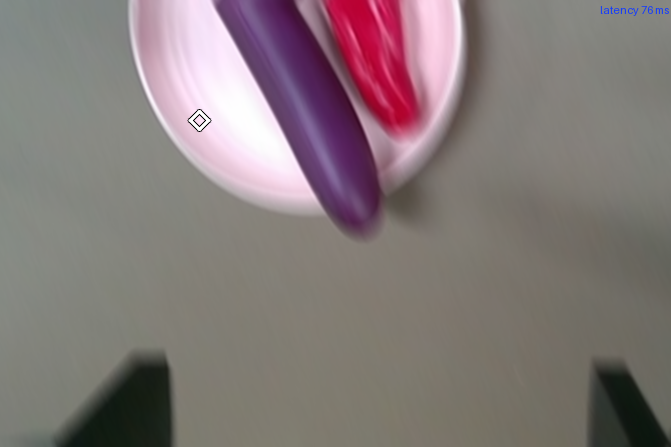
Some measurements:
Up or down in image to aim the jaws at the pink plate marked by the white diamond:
up
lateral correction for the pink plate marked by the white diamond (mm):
left: 129
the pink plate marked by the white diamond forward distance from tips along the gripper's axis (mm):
276
